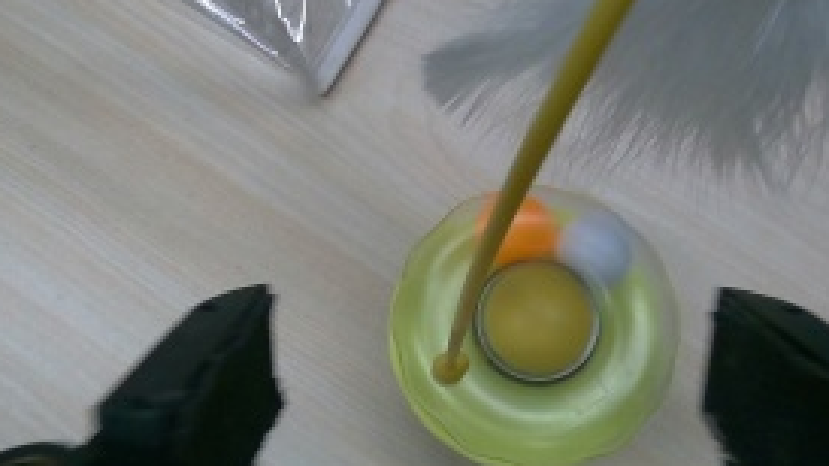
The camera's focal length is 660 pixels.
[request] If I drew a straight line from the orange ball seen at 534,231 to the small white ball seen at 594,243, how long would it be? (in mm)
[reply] 18 millimeters
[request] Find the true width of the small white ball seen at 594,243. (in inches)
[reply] 0.8 inches
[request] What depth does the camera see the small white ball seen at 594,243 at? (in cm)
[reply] 19.2 centimeters
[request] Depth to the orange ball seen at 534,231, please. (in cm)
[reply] 19.3 centimeters
